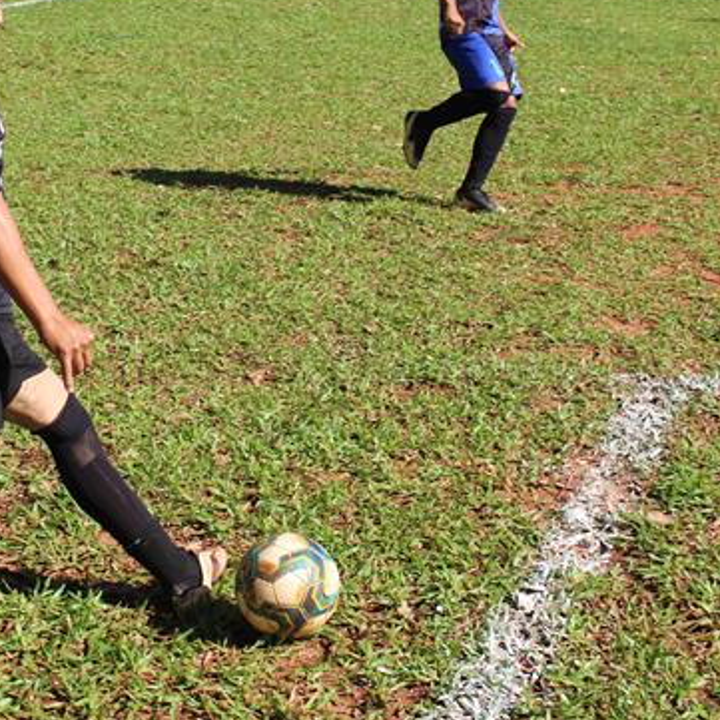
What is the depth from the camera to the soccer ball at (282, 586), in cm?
384.0
